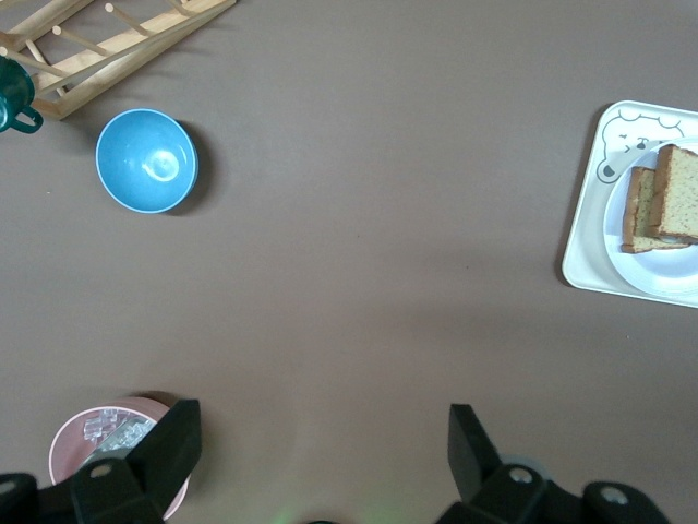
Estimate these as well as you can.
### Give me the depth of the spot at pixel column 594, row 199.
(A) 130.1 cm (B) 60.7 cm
(B)

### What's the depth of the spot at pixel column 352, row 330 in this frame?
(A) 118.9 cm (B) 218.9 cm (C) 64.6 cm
(C)

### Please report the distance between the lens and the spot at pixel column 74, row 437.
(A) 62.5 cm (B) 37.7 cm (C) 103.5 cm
(A)

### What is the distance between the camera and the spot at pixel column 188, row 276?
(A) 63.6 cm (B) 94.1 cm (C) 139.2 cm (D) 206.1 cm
(A)

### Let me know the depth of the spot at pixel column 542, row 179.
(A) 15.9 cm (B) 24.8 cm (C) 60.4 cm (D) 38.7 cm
(C)

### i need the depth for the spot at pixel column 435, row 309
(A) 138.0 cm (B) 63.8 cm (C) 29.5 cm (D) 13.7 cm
(B)

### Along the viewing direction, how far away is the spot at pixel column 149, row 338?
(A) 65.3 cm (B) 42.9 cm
(A)

